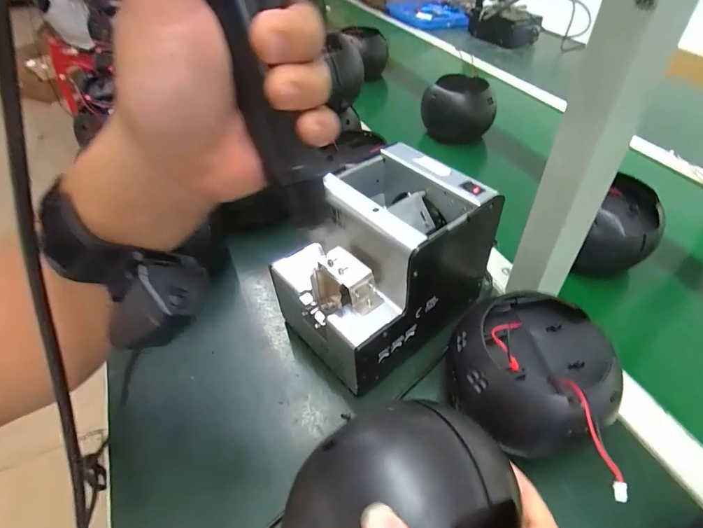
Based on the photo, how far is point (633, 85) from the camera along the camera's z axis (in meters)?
0.25

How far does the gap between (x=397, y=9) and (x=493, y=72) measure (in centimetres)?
71.1

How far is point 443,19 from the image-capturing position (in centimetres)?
140.9

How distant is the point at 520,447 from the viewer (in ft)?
0.94

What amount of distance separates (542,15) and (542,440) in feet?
4.19

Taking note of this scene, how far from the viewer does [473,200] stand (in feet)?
1.07

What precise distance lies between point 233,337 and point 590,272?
410 millimetres

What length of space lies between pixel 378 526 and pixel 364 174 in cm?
29.3

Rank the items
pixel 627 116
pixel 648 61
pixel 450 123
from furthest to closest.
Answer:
pixel 450 123 > pixel 627 116 > pixel 648 61

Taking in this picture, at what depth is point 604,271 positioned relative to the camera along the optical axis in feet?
1.46

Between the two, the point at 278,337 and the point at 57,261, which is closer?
the point at 57,261

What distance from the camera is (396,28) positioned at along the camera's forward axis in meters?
1.30

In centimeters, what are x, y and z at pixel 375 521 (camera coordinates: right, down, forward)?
(1.1, 10.3, 16.0)

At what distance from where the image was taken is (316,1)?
123.0 cm

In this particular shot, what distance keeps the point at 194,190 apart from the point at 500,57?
45.82 inches

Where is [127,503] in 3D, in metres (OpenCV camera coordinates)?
(-0.163, 0.177, 0.312)

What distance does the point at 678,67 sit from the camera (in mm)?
1629

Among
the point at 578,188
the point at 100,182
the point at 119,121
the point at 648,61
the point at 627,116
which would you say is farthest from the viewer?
the point at 578,188

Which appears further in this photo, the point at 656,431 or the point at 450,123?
the point at 450,123

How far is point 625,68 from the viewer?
24.2cm

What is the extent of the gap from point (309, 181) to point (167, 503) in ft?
0.92

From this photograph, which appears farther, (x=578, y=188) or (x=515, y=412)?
(x=578, y=188)

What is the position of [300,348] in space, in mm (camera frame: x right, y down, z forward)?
(-49, 85, 408)
